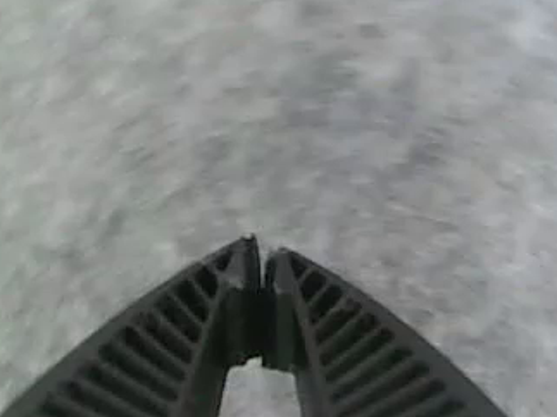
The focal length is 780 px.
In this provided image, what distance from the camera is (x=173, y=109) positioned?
154 millimetres

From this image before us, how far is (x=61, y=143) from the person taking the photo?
0.156m

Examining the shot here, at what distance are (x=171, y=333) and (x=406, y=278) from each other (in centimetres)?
5.3

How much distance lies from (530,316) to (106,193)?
8.2 cm

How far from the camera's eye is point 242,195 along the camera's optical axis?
150mm

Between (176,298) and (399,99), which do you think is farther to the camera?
(399,99)

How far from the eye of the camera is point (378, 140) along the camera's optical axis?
14.9cm

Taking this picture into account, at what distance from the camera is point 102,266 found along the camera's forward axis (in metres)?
0.152

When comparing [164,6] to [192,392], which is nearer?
[192,392]

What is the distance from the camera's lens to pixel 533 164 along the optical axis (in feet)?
0.476

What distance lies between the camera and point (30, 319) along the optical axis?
0.499 ft

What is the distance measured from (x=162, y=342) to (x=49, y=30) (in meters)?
0.080

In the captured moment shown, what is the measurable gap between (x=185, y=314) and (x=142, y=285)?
0.040 metres

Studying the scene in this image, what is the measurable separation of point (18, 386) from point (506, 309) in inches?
3.57

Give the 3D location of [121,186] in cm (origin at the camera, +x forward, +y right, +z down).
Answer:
(15.3, -3.1, -0.4)

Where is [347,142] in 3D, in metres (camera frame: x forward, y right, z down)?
(0.150, 0.013, -0.013)

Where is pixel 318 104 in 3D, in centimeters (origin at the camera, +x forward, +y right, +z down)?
(15.1, 0.8, -2.0)

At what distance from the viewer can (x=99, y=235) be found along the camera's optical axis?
153 millimetres

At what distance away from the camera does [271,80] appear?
0.153 m

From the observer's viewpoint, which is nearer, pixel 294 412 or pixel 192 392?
pixel 192 392

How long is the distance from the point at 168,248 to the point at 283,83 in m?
0.039
